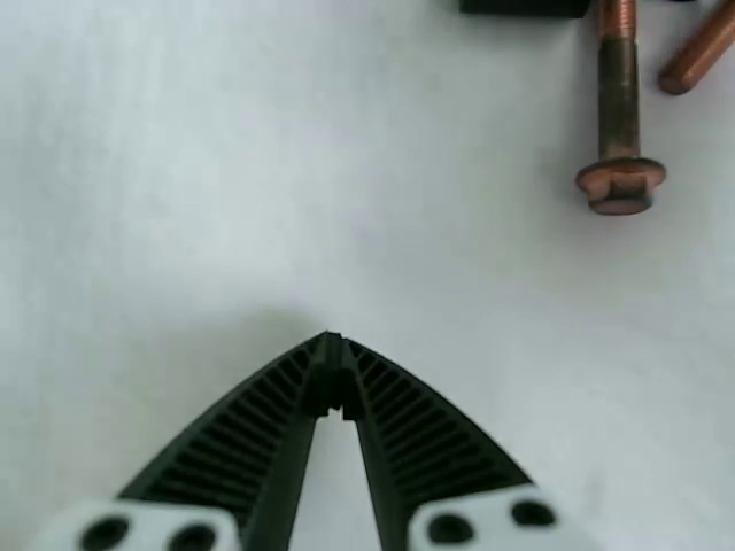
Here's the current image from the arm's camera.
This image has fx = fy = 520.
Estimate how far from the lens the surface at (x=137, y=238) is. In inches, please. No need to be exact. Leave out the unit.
6
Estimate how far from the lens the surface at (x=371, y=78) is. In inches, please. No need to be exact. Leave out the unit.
6
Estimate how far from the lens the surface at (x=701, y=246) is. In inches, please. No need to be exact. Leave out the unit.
6
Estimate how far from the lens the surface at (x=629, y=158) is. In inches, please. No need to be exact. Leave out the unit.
5
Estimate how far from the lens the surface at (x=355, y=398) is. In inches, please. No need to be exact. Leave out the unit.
4
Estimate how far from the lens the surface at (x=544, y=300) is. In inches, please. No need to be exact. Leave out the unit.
6
